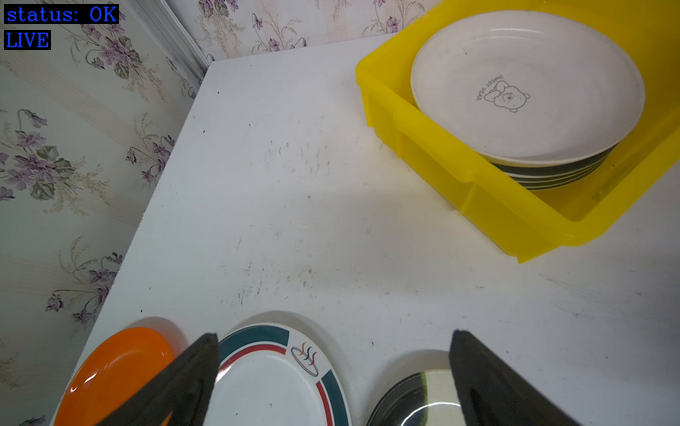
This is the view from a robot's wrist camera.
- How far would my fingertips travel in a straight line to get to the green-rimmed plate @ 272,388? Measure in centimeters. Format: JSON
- {"result_cm": 19.5}
